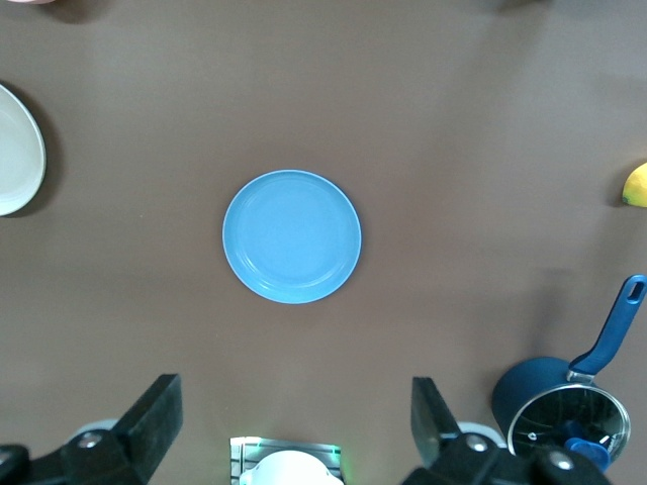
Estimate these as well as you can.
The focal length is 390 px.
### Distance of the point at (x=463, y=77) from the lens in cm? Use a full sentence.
Along the camera's viewing axis, the point at (x=463, y=77) is 51.7 cm out.

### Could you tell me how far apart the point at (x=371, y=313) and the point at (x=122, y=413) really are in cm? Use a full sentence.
The vector from the point at (x=371, y=313) to the point at (x=122, y=413) has a length of 47.0 cm.

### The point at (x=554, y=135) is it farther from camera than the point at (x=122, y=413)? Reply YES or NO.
NO

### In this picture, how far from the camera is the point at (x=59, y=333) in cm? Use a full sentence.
The point at (x=59, y=333) has a depth from the camera of 64.0 cm.

